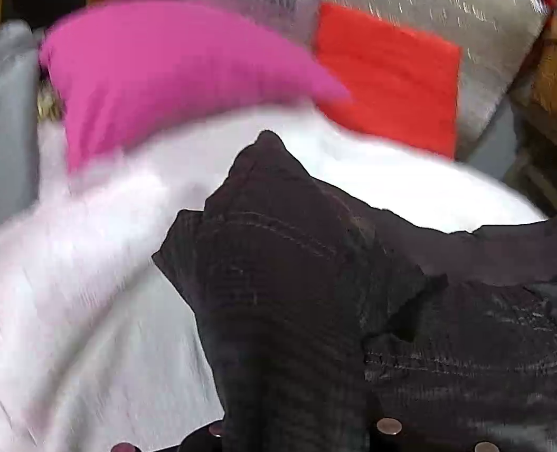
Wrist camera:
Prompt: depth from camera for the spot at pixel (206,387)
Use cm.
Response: It's about 21.4 centimeters away.

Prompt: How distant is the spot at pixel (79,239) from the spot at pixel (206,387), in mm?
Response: roughly 219 millimeters

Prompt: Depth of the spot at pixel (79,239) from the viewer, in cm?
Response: Close to 31.0 centimeters.

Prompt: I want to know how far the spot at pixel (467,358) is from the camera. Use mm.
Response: Approximately 166 millimeters.

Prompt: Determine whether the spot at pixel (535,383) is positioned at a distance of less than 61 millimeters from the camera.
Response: no

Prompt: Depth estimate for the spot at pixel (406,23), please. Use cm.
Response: About 73.0 centimeters.

